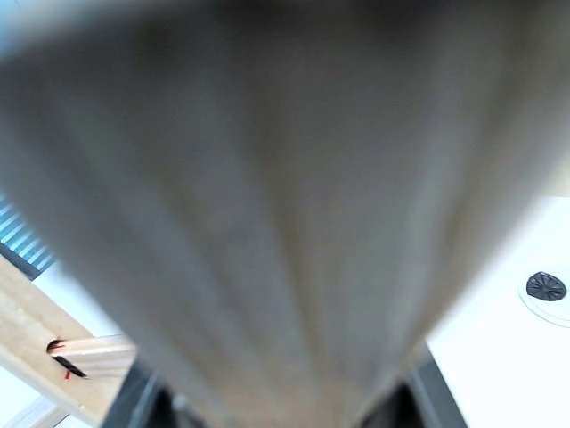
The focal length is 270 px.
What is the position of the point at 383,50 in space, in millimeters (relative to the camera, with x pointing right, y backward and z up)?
(19, -51, 34)

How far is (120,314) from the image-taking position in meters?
0.061

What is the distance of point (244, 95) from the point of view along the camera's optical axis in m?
0.053

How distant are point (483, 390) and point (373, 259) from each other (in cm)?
20.9

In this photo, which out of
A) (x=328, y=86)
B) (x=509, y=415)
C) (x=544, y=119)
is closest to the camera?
(x=328, y=86)

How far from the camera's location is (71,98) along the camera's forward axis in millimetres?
61

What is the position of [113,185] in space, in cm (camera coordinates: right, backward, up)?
(-3.6, -5.8, 1.0)

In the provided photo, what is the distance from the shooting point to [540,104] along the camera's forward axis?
0.253 ft

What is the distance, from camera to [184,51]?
2.12 inches

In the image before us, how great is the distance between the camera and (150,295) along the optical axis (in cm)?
5.9

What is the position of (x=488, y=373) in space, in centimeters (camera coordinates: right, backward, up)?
(14.7, -19.5, -10.3)

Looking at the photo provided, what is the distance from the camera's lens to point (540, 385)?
0.588 ft

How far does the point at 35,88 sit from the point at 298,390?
100mm

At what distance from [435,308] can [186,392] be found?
0.060 m

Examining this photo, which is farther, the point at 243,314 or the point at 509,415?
the point at 509,415

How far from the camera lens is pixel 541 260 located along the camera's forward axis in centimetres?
23.8

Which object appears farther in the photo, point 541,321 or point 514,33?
point 541,321

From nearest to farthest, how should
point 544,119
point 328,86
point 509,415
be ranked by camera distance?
point 328,86
point 544,119
point 509,415

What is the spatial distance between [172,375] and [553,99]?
131 millimetres

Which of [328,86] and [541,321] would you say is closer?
[328,86]

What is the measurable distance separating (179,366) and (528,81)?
0.367 ft

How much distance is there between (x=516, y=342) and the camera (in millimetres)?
202
